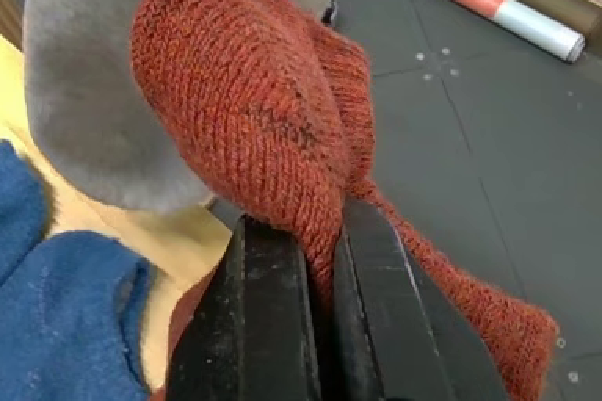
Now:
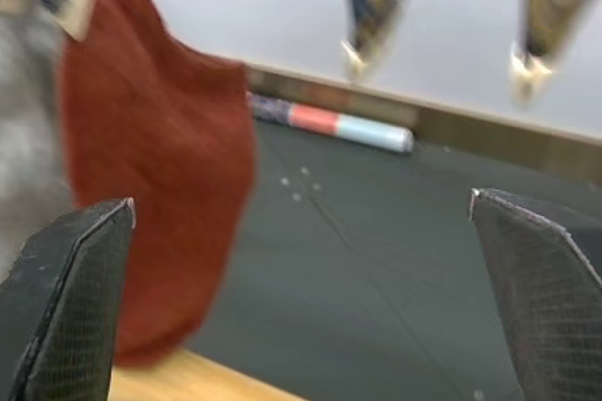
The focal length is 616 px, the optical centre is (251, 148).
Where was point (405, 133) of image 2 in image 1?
[576, 39]
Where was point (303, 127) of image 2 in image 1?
[458, 1]
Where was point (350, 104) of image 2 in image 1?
out of view
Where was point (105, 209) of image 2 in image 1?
on the gripper
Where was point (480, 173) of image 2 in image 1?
out of view
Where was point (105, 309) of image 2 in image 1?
on the gripper
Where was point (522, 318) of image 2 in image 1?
on the gripper
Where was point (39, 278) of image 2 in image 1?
on the gripper
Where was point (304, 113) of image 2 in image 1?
out of view
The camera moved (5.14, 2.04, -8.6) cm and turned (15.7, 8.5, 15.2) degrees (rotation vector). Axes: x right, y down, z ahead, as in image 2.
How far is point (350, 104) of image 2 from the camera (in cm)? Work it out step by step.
Same point in image 1: out of view, so can't triangulate
Depth ≈ 114.6 cm
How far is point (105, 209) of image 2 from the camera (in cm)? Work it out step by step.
Same point in image 1: it moves with the camera, so can't triangulate
Depth ≈ 9.3 cm
